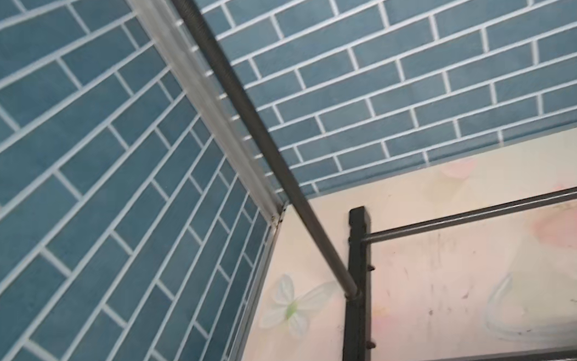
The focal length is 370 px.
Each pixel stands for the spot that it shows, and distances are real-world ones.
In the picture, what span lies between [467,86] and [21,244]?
1.828 feet

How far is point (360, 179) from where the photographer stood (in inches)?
25.48

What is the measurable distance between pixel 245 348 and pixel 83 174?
0.274 metres

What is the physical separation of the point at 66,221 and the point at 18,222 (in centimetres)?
4.2

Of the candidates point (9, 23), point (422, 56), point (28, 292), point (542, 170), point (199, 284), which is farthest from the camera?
point (199, 284)

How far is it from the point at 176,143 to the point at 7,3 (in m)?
0.237

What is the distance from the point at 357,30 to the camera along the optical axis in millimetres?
500

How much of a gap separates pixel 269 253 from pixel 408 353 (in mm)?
298

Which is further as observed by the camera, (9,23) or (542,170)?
(542,170)

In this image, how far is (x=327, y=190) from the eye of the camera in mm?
667

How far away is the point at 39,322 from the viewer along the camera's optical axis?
0.367 metres

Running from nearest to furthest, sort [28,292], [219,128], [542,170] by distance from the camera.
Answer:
[28,292]
[542,170]
[219,128]

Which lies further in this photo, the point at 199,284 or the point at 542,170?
the point at 199,284

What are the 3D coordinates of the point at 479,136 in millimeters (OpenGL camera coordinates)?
(309, 65, -557)

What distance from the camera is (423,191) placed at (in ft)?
1.755

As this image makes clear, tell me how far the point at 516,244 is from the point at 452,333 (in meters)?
0.124

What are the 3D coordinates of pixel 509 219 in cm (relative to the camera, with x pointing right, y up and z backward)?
(27.2, -4.5, -42.2)

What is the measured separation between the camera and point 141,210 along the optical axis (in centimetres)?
49.2

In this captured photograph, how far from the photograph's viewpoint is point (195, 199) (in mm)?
585

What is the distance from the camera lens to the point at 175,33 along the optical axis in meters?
0.548

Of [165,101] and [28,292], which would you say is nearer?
[28,292]

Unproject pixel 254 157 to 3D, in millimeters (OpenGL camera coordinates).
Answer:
(-55, 37, -662)

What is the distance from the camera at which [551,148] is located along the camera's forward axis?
470 millimetres
